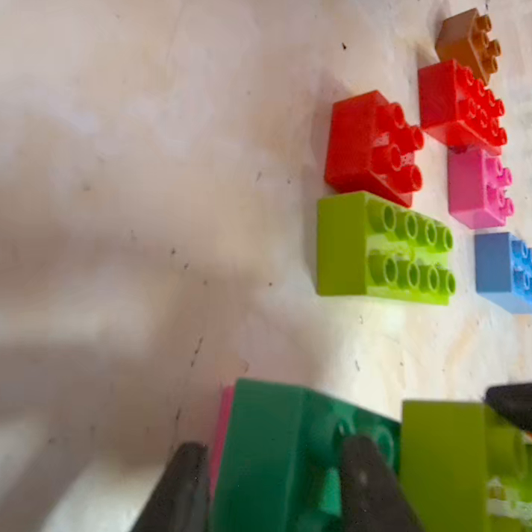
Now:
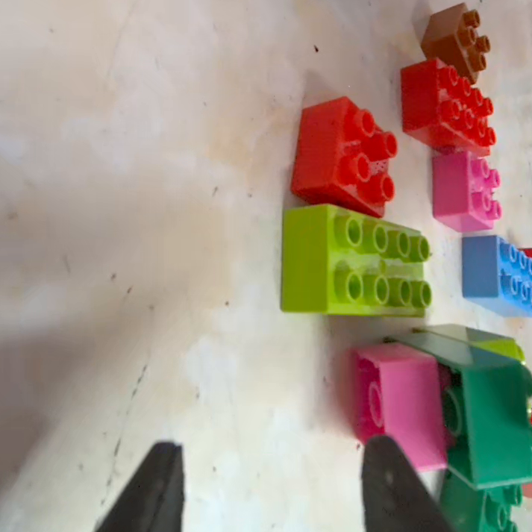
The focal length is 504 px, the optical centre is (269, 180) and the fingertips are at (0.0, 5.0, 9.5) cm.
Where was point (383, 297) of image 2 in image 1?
[414, 282]
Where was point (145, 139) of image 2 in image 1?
[197, 123]
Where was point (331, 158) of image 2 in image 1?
[365, 147]
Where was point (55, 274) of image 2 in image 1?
[123, 246]
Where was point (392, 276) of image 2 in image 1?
[422, 263]
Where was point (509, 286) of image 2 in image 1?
[522, 281]
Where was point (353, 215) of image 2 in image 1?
[386, 203]
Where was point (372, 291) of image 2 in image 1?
[405, 276]
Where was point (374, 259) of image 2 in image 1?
[405, 246]
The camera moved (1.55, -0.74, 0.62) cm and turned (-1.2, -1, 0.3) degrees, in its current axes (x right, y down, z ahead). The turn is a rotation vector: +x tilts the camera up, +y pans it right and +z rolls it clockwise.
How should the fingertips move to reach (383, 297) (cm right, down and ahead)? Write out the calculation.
Same point in image 1: (414, 282)
Lens distortion: small
Without the rotation = (414, 282) rotated by (1.2, 1, -0.3) degrees = (423, 271)
Parallax in x = 423 - 383 = 40 px
Pixels from centre = 423 - 269 = 154 px
Depth = (focal length * move right - pixels from centre * move ahead) / parallax = (504 * 1.55 - 154 * 0.62) / 40 = (781.2 - 95.48) / 40 = 685.72 / 40 = 17.1 cm
Right of the camera: about 3.9 cm
Down from the camera: about 3.7 cm
From the fingertips = (right, down, depth) - fingertips = (3.9, 3.7, 17.1) - (0.0, 5.0, 9.5) = (3.9, -1.3, 7.6) cm
Would closing now pinch that exact spot? no
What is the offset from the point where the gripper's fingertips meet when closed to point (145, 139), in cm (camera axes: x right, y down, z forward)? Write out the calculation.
Same point in image 1: (197, 123)
Lens distortion: small
Without the rotation = (197, 123) rotated by (1.2, 1, -0.3) degrees = (205, 113)
Parallax in x = 205 - 145 = 60 px
Pixels from centre = 205 - 269 = -64 px
Depth = (focal length * move right - pixels from centre * move ahead) / parallax = (504 * 1.55 - (-64) * 0.62) / 60 = (781.2 - (-39.68)) / 60 = 820.88 / 60 = 13.7 cm
Right of the camera = (x - centre x) * depth / focal length = (145 - 269) * 13.7 / 504 = -3.4 cm
Down from the camera = (y - centre y) * depth / focal length = (139 - 180) * 13.7 / 504 = -1.1 cm
From the fingertips = (right, down, depth) - fingertips = (-3.4, -1.1, 13.7) - (0.0, 5.0, 9.5) = (-3.4, -6.1, 4.2) cm
Would closing now pinch that exact spot? no
